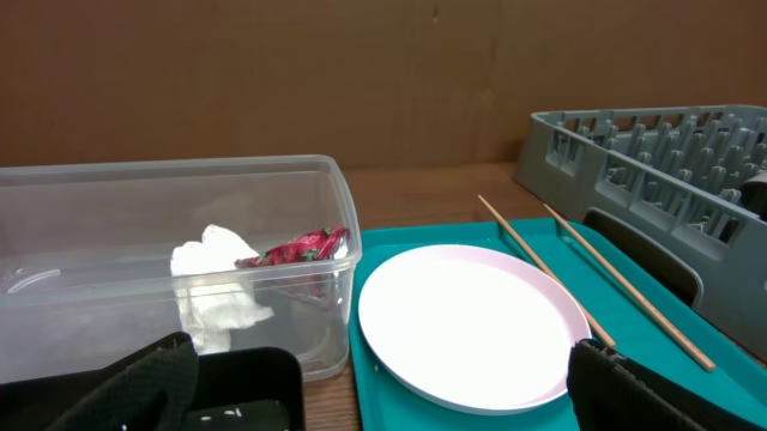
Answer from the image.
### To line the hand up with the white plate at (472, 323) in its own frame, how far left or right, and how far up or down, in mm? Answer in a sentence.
In the tool frame, pointing the fingers straight at the white plate at (472, 323) calls for a shift of 75mm to the right and 156mm down.

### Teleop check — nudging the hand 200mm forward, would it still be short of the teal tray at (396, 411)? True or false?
false

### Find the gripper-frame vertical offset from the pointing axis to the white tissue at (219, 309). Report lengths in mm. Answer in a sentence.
In the gripper's own frame, the vertical correction needed to align with the white tissue at (219, 309) is 84mm down.

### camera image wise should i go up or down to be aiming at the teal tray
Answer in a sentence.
To line up on the teal tray, the camera view shows the gripper should go down.

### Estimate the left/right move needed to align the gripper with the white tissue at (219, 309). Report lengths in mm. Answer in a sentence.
The sideways correction needed to align the end effector with the white tissue at (219, 309) is 101mm to the left.

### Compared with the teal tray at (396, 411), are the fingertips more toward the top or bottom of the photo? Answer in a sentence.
The fingertips are nearer the top of the photo than the teal tray at (396, 411).

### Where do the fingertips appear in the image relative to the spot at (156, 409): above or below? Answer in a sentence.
In the image, the fingertips are above the spot at (156, 409).

